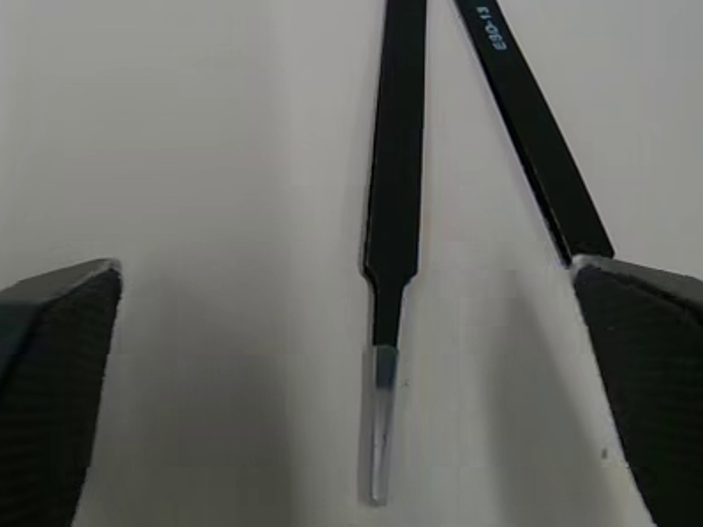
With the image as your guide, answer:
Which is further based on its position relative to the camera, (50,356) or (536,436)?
(536,436)

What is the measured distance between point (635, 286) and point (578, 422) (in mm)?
36

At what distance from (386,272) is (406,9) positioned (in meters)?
0.065

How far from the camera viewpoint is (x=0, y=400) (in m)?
0.060

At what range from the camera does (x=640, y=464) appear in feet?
0.296

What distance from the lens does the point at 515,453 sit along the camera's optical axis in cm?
11.1

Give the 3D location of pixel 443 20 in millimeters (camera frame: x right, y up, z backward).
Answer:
(20, 55, -154)

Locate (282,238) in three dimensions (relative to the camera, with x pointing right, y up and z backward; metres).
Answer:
(-0.012, 0.004, -0.120)

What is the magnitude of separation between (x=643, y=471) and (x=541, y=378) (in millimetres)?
29

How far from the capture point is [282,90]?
0.445 feet

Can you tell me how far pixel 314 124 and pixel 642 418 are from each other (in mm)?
77

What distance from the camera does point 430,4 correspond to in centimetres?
15.5

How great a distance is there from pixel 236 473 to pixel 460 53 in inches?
3.90

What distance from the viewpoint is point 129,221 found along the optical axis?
11.6 cm

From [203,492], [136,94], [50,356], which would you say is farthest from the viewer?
[136,94]

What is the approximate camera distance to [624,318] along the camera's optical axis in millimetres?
91

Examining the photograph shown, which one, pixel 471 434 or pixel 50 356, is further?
pixel 471 434

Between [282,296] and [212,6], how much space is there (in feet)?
0.223

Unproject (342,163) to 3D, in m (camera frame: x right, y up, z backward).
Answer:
(-0.002, 0.019, -0.131)

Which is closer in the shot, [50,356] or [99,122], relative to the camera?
[50,356]

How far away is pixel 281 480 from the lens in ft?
0.335

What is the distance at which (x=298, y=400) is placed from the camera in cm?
10.8

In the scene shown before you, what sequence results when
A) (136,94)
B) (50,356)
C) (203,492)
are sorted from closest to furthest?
1. (50,356)
2. (203,492)
3. (136,94)
